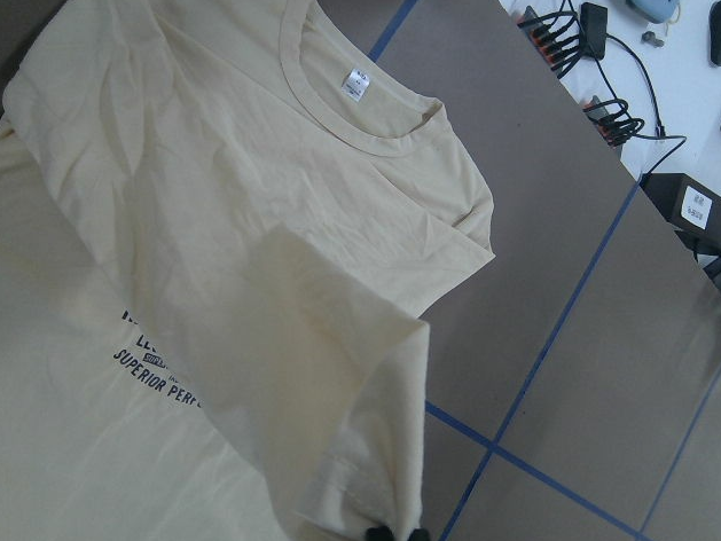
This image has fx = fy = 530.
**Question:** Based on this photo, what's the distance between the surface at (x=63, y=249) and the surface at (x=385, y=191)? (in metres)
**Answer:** about 0.28 m

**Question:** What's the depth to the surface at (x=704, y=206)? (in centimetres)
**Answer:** about 87 cm

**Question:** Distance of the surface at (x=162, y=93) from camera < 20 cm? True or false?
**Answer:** false

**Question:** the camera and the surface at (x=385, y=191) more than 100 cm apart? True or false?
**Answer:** false

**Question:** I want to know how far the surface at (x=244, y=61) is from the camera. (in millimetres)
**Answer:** about 442 mm

